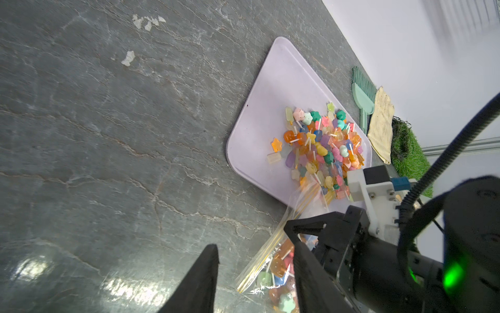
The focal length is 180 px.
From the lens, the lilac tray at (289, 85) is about 33.6 centimeters away.
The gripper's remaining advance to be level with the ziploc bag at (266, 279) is 8.4 centimeters.
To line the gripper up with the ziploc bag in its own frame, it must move 17.2 centimeters down.
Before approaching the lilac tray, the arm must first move 7.2 centimeters to the right and 4.6 centimeters up.
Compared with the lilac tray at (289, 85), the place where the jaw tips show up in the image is lower.
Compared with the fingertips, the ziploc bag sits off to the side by 2.1 centimeters to the right.
